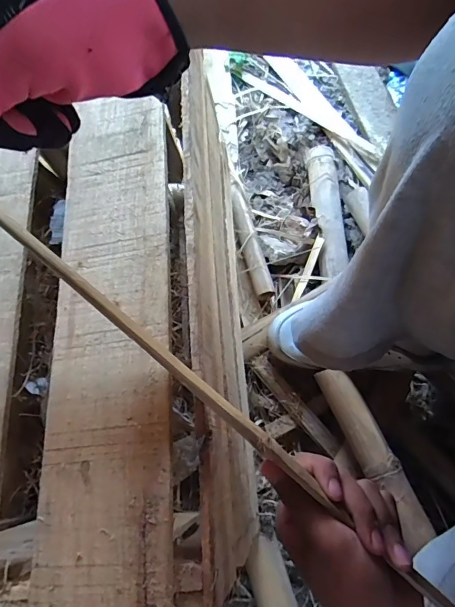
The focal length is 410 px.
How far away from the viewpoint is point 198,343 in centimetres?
30.0

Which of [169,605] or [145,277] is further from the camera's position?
[145,277]

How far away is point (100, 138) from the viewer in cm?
37.4

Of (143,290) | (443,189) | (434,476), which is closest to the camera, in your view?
(443,189)

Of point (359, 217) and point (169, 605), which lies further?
point (359, 217)

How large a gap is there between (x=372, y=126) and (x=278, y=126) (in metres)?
0.196

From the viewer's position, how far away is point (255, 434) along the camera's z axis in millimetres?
263

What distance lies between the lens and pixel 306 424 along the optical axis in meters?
0.600

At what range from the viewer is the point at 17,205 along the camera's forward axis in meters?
0.361

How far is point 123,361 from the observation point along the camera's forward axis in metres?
0.296

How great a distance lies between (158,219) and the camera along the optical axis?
333mm

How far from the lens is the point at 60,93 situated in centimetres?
19.1

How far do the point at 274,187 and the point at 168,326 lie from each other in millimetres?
619

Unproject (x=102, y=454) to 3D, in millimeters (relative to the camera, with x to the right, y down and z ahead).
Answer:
(-85, 102, 275)

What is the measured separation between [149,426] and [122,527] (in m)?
0.062

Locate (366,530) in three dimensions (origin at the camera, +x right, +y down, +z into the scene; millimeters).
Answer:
(89, 144, 258)

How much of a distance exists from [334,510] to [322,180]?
2.071ft

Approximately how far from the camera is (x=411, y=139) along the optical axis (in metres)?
0.182

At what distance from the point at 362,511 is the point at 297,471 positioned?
50 mm

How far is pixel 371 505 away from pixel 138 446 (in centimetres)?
15.9

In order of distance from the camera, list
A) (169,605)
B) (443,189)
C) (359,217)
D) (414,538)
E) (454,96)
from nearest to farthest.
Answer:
(454,96) → (443,189) → (169,605) → (414,538) → (359,217)

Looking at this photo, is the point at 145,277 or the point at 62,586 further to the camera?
the point at 145,277

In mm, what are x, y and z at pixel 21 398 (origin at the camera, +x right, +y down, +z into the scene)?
(-302, 139, 595)
